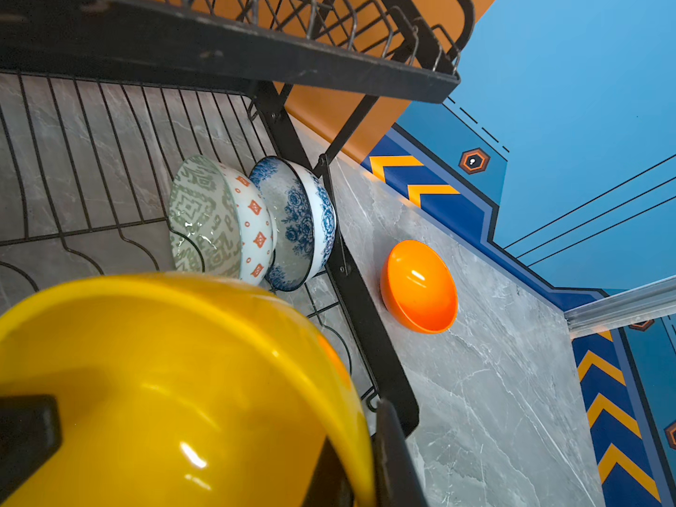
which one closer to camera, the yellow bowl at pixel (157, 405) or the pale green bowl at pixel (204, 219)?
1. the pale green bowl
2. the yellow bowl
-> 2
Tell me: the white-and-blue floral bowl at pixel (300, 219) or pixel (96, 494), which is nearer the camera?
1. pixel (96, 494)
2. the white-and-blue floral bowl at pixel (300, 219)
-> 1
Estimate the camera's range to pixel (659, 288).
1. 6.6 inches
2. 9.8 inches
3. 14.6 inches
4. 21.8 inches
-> 4
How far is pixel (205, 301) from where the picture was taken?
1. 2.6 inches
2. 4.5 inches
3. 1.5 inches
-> 1
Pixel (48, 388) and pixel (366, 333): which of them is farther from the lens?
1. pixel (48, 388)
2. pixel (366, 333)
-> 2
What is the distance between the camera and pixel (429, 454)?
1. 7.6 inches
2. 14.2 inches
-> 2
